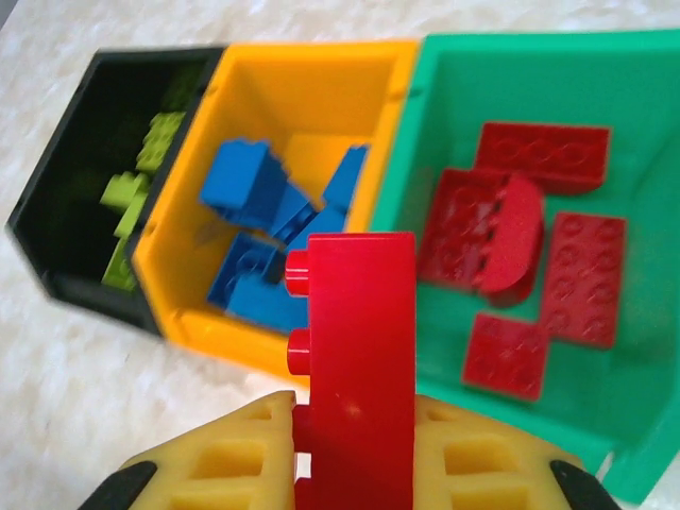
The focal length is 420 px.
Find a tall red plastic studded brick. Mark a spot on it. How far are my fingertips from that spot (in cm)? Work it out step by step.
Where the fingertips would meet: at (342, 417), depth ≈ 9.3 cm
Tall red plastic studded brick: at (579, 307), depth ≈ 19.3 cm
Forward = object depth - fingertip depth = 19.3 - 9.3 = 10.0 cm
Right of the fingertips ≈ 11.1 cm
Down from the fingertips ≈ -1.3 cm
Straight-line distance = √(forward² + right² + down²) = √(10.0² + 11.1² + (-1.3)²) = 15.0 cm
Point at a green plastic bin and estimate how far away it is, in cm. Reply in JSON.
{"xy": [610, 403], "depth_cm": 18.7}
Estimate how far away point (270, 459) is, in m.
0.065
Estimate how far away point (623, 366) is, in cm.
18.0
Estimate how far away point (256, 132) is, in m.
0.274
